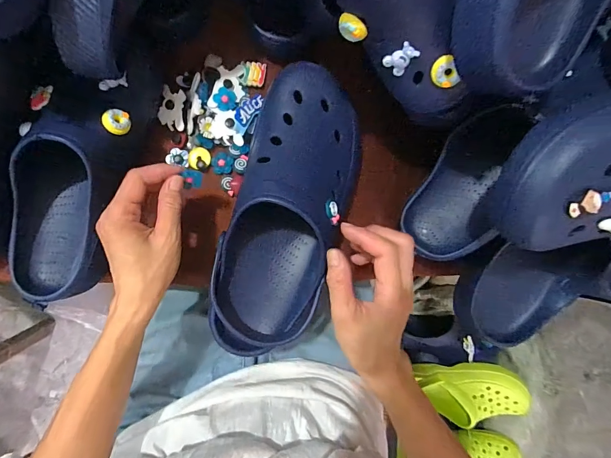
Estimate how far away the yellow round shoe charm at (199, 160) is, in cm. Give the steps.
Opposite edges: (199, 146), (199, 171)
Actual span ~ 2.7 cm
Span in the image = 171 - 146 = 25 px
Focal length ~ 350 px
Distance = focal length * actual span / span in the image = 350 * 2.7 / 25 = 37.8 cm
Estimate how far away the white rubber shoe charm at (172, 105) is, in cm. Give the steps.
Opposite edges: (179, 89), (177, 132)
Actual span ~ 4.7 cm
Span in the image = sqrt((179 - 177)**2 + (132 - 89)**2) = 43 px
Distance = focal length * actual span / span in the image = 350 * 4.7 / 43 = 38.3 cm
